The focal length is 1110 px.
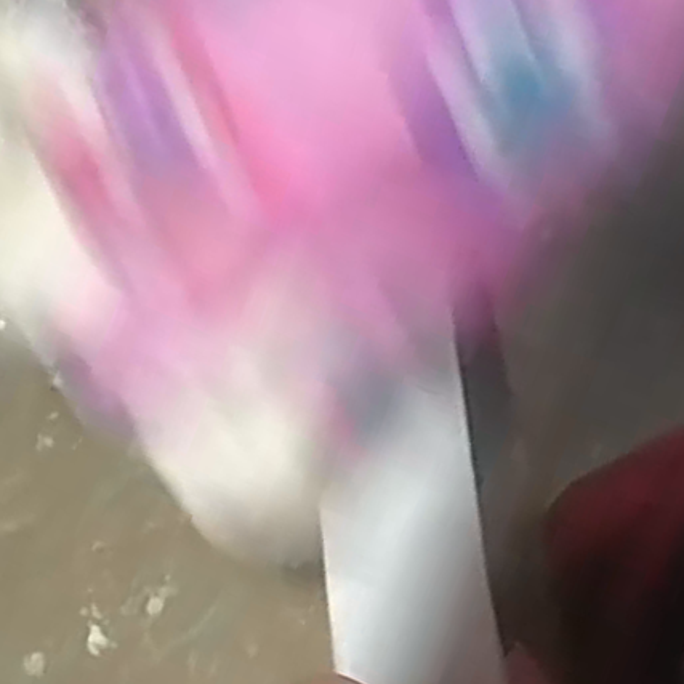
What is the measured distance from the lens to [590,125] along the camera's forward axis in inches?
7.78

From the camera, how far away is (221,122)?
19.0 cm

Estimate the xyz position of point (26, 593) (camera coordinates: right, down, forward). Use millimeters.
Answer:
(-120, 95, 410)

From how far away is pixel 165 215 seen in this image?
19.4 centimetres

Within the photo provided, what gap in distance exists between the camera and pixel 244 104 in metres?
0.19

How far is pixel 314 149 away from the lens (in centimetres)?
18.9

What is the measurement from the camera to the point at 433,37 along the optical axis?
0.19 meters

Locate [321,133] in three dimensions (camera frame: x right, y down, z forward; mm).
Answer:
(-4, -33, 188)

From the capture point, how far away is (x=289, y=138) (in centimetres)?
18.8

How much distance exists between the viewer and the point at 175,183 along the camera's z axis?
0.19 meters

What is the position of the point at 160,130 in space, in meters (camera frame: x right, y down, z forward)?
(-0.031, -0.035, 0.195)

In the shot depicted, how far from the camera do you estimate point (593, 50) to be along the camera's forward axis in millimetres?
196

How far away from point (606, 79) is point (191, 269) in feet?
0.25
